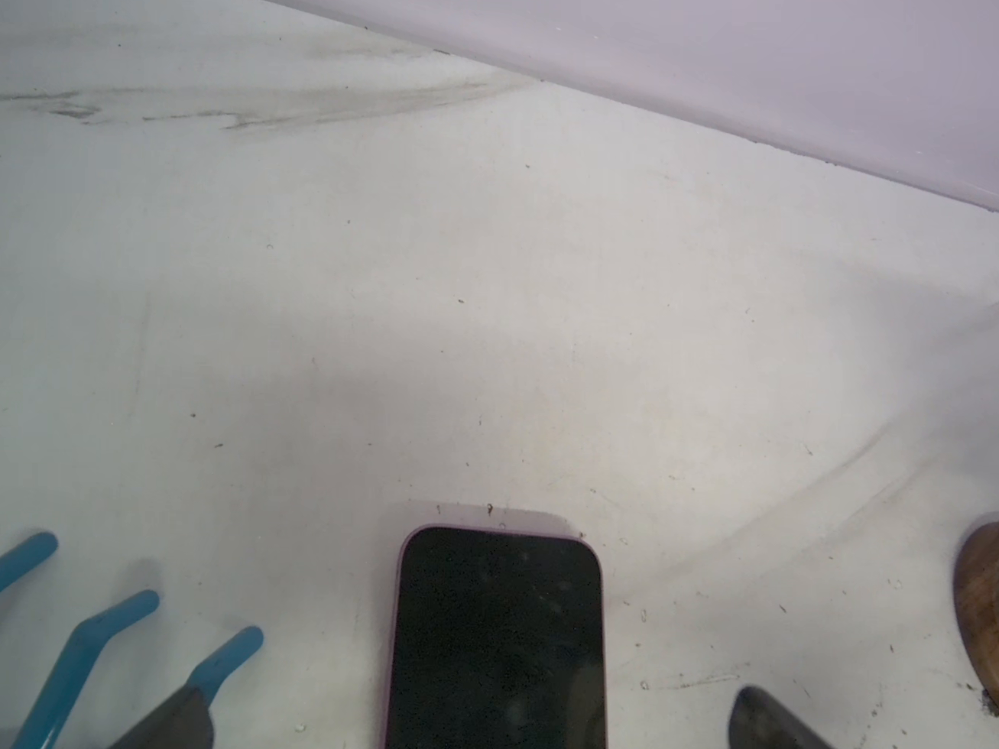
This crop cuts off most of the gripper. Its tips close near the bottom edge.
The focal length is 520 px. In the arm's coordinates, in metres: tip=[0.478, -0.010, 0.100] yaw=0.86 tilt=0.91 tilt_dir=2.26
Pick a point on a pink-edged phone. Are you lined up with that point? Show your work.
Pink-edged phone: pixel (492, 711)
Where the gripper would land if lowered straight down: (427, 699)
Offset right in the picture ~ 0.020 m
Offset up in the picture ~ -0.004 m
Picture right, in the arm's axes = (cos(yaw), sin(yaw)) = (cos(0.86), sin(0.86)) = (0.652, 0.758)
Picture up, in the arm's axes = (-sin(yaw), cos(yaw)) = (-0.758, 0.652)
Move = offset right * picture right + offset up * picture up = 0.020 * (0.652, 0.758) + (-0.004) * (-0.758, 0.652) = (0.016, 0.013) m
Goal = tip + move = (0.478, -0.010) + (0.016, 0.013) = (0.494, 0.003) m
Length of the move = sqrt(0.016**2 + 0.013**2) = 0.021 m
Lined up (within 0.02 m)? 0.021 >= 0.02, so no
